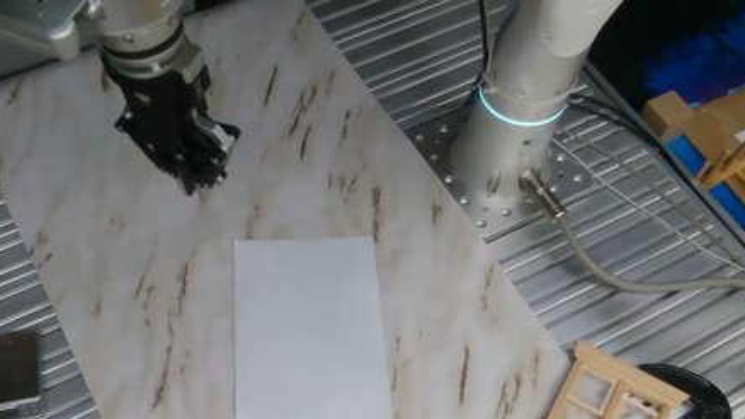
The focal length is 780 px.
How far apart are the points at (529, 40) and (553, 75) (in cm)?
6.4
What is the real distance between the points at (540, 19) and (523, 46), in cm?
5.6
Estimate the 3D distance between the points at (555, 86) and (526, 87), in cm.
3.7
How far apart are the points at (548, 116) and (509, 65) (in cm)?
10.5
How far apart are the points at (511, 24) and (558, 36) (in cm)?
7.3
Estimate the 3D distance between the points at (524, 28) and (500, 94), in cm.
11.2
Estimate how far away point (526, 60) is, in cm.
98.5
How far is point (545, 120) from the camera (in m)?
1.075
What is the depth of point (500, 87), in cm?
104.6
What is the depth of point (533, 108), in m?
1.049
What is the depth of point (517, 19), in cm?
96.3
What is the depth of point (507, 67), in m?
1.014
